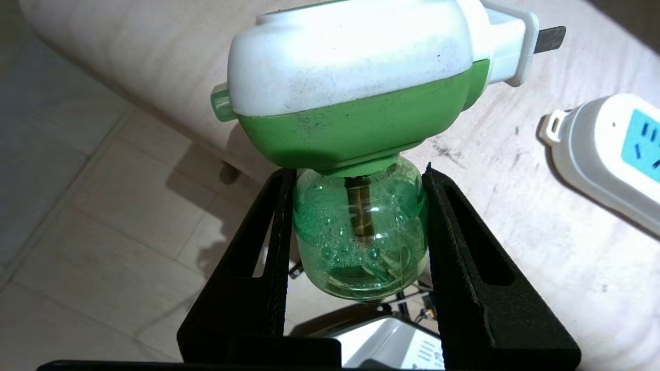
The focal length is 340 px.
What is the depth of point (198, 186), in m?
0.907
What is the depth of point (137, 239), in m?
0.866
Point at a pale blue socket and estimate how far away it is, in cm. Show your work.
Pixel: (640, 153)
Opposite edges: (640, 111), (640, 170)
Size in pixels = 170 - 111 = 59 px
Real size ≈ 3.4 cm
Depth = focal length · real size / size in pixels = 340 · 3.4 / 59 = 19.6 cm
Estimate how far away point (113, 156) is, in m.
0.878
